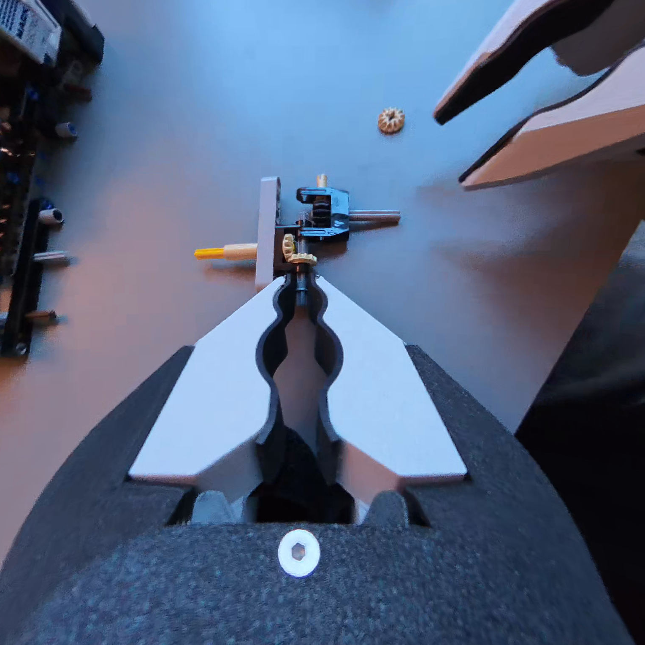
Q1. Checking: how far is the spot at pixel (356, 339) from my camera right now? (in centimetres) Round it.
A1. The depth is 10 centimetres.

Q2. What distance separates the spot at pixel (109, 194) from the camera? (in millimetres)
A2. Depth: 179 millimetres.

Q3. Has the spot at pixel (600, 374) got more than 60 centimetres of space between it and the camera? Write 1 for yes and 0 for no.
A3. 0

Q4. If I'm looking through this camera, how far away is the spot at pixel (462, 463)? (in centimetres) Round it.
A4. Looks like 7 centimetres.

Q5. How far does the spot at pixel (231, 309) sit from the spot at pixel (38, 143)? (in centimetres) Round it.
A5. Best guess: 17 centimetres.

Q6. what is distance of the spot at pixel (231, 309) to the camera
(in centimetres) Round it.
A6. 16 centimetres from the camera.

